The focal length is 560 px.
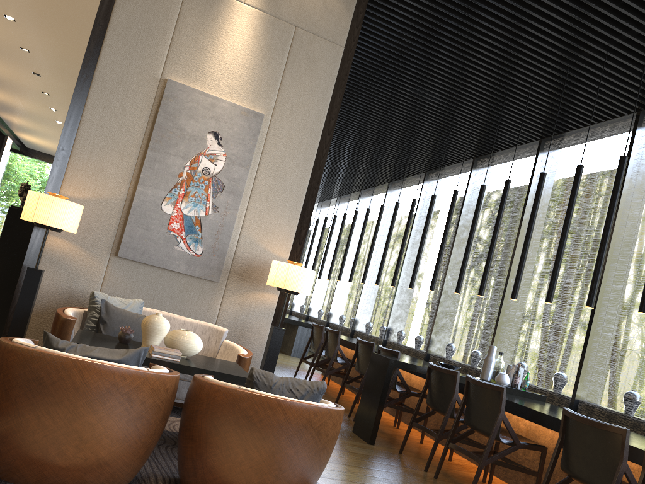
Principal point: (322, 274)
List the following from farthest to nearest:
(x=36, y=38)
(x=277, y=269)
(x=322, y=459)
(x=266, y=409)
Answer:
(x=36, y=38) → (x=277, y=269) → (x=322, y=459) → (x=266, y=409)

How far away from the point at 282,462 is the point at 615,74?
197 inches

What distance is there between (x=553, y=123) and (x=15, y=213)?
5944 mm

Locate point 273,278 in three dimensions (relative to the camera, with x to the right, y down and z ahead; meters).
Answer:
(-0.40, 0.03, 4.52)

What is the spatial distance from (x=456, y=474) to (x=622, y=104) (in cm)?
426

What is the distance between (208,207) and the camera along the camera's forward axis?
4671 millimetres

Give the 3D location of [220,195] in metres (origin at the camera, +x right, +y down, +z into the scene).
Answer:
(-0.86, -0.67, 4.70)

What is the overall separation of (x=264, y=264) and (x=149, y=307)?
40.5 inches

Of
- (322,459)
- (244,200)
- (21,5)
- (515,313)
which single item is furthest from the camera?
(21,5)

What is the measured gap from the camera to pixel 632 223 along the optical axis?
5.99 meters

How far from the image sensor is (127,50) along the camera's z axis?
175 inches

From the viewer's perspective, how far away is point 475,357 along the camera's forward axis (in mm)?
7692

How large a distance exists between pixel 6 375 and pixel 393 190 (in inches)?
389

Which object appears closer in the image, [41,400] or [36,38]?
[41,400]

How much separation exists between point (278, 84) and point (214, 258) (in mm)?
1627

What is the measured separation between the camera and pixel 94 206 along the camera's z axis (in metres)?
4.41

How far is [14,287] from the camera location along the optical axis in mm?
4651

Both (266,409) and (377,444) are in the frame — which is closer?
(266,409)

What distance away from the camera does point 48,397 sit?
7.14 ft

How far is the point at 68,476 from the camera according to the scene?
231cm

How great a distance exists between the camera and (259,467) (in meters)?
2.49

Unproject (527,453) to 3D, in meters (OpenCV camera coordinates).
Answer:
(1.69, 1.47, 4.60)
